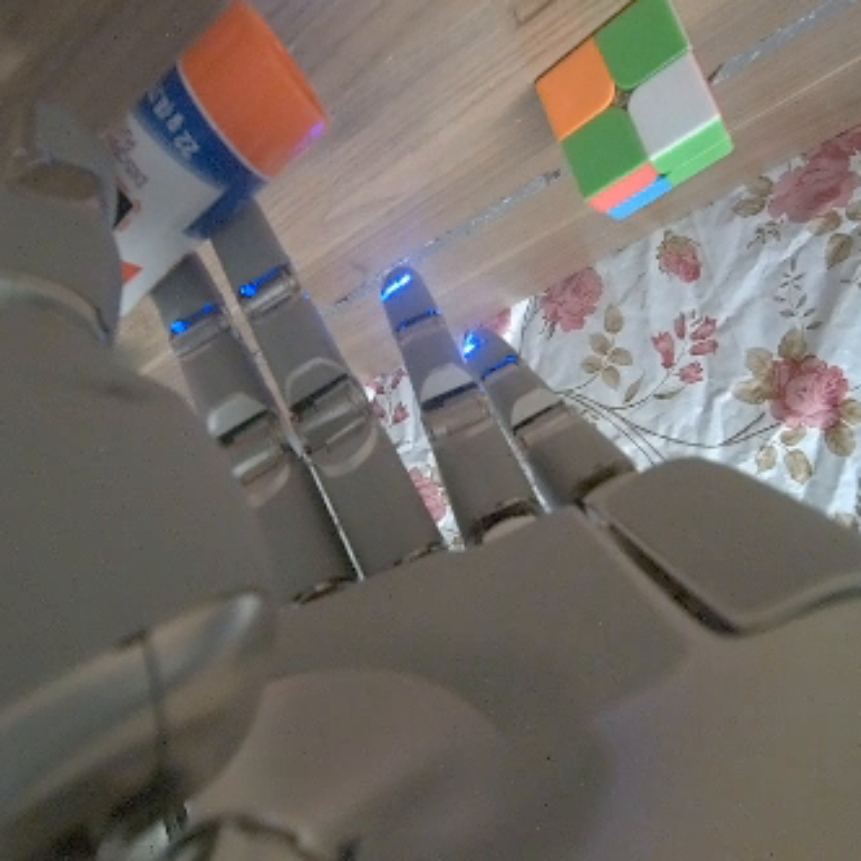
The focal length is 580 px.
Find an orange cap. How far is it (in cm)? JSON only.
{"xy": [242, 73], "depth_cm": 10.9}
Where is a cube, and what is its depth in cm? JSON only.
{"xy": [628, 99], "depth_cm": 20.5}
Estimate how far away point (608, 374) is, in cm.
54.8
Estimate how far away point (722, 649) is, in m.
0.055
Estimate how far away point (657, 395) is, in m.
0.527
